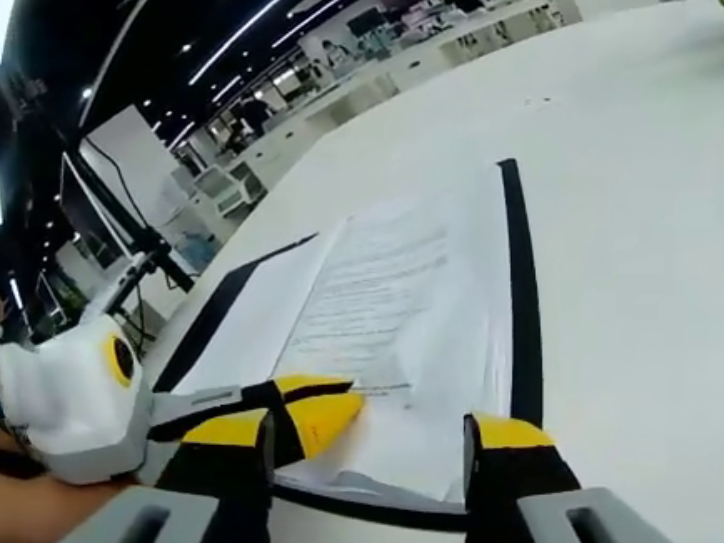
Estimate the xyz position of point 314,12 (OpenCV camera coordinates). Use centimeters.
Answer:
(-84.2, -461.4, 499.2)

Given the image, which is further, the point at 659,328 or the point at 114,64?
the point at 114,64

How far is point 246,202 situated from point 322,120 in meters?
1.032

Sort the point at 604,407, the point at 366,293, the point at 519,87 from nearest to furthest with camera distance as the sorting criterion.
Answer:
1. the point at 604,407
2. the point at 366,293
3. the point at 519,87

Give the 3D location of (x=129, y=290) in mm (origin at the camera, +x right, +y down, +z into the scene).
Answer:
(-430, 37, 549)

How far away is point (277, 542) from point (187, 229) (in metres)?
4.291

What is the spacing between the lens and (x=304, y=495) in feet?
0.581

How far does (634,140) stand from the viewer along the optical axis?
225mm

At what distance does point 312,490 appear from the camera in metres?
0.169

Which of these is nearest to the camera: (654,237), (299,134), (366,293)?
(654,237)

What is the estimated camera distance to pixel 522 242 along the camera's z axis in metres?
0.229

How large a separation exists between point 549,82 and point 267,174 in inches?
104.38

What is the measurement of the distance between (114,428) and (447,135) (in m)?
0.504

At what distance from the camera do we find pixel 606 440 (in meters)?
0.110

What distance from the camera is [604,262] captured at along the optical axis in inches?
6.88

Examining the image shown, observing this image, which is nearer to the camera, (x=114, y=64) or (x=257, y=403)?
(x=257, y=403)

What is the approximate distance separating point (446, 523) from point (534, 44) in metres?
0.935

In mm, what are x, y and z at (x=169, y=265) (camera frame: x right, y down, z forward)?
(-435, -12, 712)

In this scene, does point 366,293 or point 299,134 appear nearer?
point 366,293

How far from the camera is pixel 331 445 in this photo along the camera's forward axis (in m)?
0.183

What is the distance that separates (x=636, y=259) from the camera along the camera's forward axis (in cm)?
16.0

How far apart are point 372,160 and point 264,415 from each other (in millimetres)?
542

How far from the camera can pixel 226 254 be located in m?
0.709
